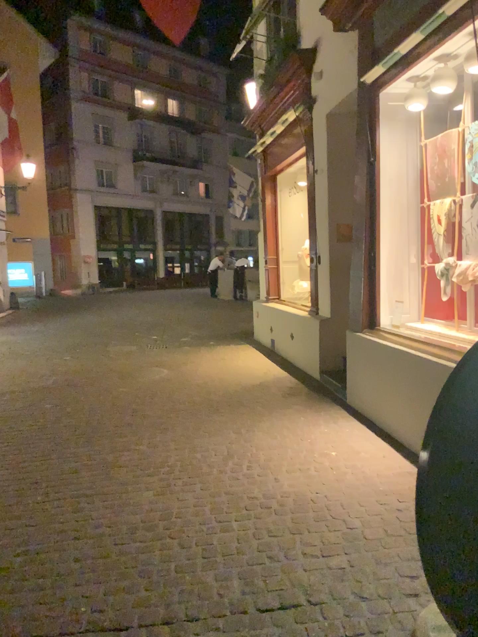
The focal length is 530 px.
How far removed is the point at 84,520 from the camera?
3.11 meters

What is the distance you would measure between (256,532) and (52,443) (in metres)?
2.35

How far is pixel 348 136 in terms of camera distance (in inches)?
194

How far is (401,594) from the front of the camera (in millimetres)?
2232

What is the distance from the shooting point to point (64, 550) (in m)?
2.81

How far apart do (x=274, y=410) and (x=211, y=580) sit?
256 cm

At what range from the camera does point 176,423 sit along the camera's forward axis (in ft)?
15.7

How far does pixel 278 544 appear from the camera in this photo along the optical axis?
2.68m

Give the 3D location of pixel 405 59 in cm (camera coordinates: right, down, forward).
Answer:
(122, -183, 387)

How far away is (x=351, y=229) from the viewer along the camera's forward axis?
496cm

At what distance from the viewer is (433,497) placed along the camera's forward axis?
1.39 m

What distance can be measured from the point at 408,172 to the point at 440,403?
3539mm

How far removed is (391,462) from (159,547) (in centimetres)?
166

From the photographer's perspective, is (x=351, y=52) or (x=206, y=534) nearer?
(x=206, y=534)

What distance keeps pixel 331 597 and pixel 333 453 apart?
1.57 metres

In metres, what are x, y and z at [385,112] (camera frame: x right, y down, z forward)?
(1.27, -1.71, 4.55)

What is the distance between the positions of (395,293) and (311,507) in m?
2.25

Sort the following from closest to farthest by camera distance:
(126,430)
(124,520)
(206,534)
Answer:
(206,534) < (124,520) < (126,430)

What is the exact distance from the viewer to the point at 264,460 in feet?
12.4

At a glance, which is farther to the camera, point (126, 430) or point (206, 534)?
point (126, 430)

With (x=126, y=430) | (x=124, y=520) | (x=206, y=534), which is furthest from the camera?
(x=126, y=430)

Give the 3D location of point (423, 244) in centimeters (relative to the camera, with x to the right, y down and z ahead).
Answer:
(150, -55, 432)
